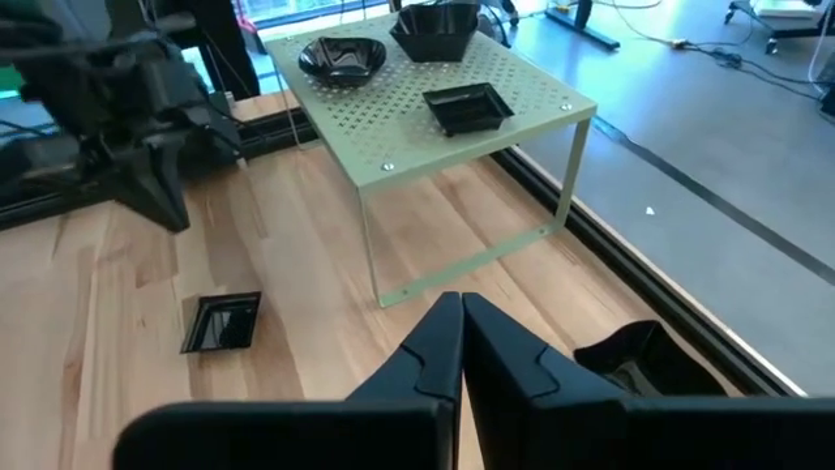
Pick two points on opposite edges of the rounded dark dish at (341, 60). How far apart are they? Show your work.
True size ≈ 8.1 cm
Edges: (299, 62), (382, 62)
Size in pixels = 382 - 299 = 83 px
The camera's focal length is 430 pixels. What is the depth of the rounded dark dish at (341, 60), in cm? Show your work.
Distance = focal length * true size / size in pixels = 430 * 8.1 / 83 = 42.0 cm
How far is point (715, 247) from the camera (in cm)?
159.9
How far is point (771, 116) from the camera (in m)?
2.191
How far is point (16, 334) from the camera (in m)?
0.404
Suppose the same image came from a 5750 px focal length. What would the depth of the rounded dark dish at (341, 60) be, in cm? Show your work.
Distance = focal length * true size / size in pixels = 5750 * 8.1 / 83 = 561.1 cm
